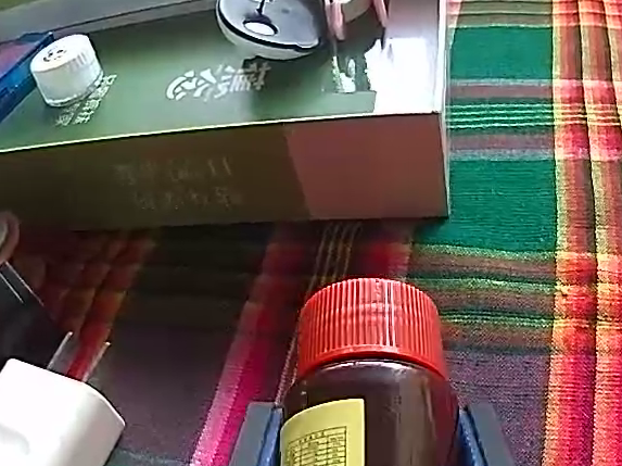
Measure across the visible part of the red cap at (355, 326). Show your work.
Real span ≈ 2.5 cm
Edges: (298, 326), (440, 327)
Span in the image = √((440 - 298)² + (327 - 326)²) = 142 px
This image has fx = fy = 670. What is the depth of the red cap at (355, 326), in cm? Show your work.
Distance = focal length · real span / span in the image = 670 · 2.5 / 142 = 11.8 cm
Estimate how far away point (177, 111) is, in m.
0.23
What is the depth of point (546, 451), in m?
0.13
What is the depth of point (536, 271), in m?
0.16
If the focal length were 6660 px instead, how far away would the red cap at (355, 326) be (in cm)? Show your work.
Distance = focal length · real span / span in the image = 6660 · 2.5 / 142 = 117.3 cm
